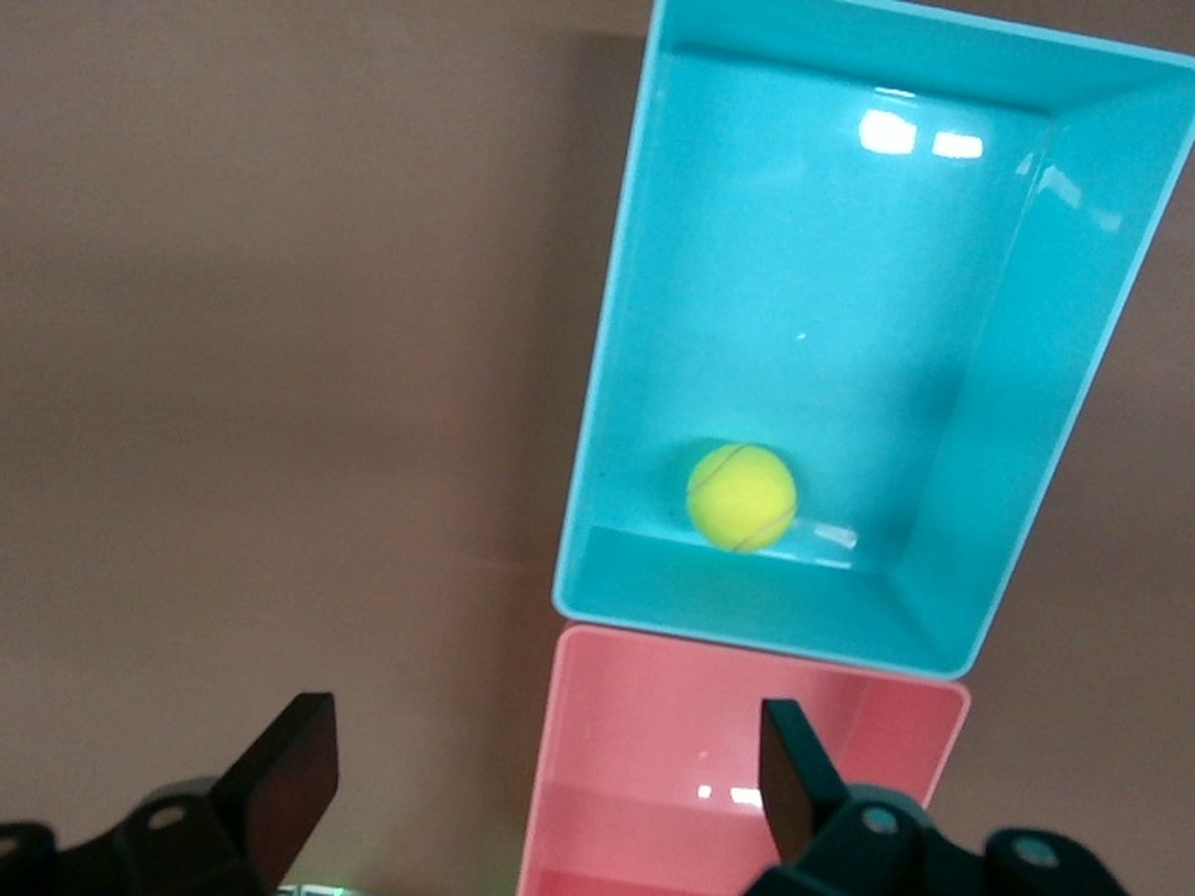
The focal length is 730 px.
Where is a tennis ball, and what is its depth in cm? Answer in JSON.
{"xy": [740, 486], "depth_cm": 42.0}
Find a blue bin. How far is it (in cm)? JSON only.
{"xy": [889, 213], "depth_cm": 41.9}
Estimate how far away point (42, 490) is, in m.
0.497
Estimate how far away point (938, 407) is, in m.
0.457
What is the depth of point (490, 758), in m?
0.564
